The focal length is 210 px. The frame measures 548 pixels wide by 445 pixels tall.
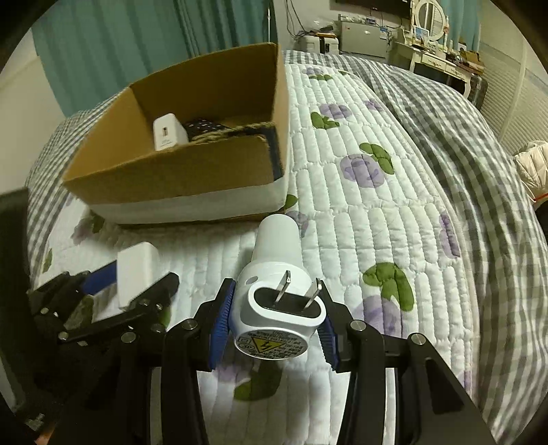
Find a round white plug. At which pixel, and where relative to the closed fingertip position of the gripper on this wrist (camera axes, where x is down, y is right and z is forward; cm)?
(274, 291), offset (-1.0, -0.1, -4.0)

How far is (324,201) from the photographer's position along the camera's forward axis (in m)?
0.19

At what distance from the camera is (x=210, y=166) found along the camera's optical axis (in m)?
0.13

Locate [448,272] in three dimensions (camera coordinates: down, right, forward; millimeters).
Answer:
(35, 144, 127)

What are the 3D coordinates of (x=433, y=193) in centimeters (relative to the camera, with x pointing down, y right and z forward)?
(-3.6, 15.7, 16.2)

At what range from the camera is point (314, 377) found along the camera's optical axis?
0.12 metres

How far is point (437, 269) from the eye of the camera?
132 millimetres

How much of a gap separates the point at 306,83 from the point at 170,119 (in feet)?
0.79

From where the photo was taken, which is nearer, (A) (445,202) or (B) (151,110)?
(A) (445,202)

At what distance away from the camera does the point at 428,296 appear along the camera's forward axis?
0.416ft

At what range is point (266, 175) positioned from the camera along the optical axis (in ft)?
0.46

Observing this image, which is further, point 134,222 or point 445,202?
point 134,222

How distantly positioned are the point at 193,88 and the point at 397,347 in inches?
13.14

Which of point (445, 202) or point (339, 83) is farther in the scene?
point (339, 83)

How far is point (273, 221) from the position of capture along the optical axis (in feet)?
0.50

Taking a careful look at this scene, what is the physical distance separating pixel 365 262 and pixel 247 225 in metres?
0.11

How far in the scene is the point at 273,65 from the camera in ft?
0.68

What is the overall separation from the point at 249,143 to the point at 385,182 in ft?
0.46
